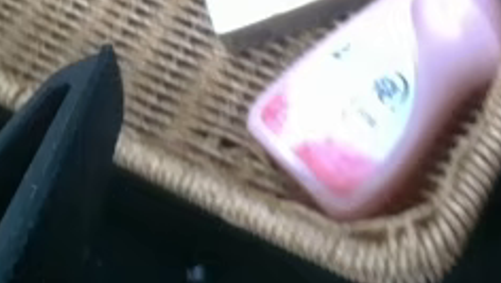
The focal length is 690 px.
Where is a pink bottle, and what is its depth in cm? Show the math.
Position in the image: (355, 111)
Endpoints: (361, 12), (455, 113)
Apparent span = sqrt((455 - 361)^2 + (113 - 12)^2) = 138 px
Physical span: about 4.4 cm
Depth = focal length * physical span / apparent span = 690 * 4.4 / 138 = 22.0 cm
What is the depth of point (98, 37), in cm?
27.7
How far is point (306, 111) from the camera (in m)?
0.217
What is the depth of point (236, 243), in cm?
24.8
